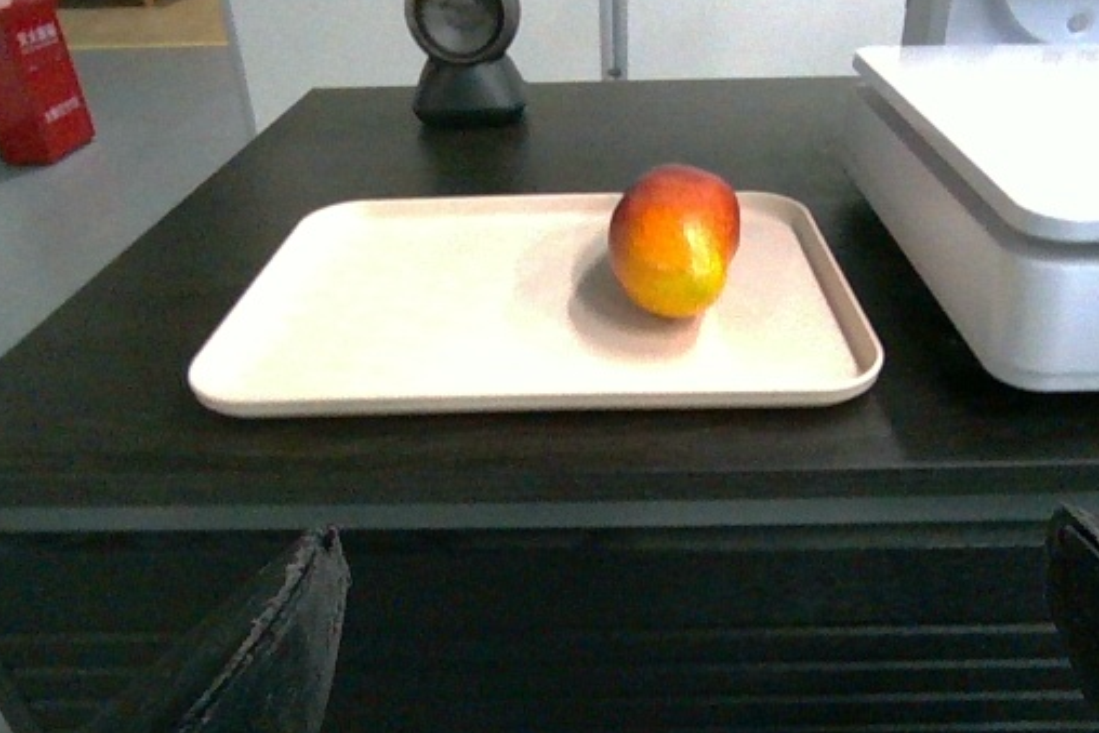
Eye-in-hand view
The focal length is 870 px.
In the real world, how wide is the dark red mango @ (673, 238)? Approx. 60 mm
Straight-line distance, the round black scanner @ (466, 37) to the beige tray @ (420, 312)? Approx. 354 mm
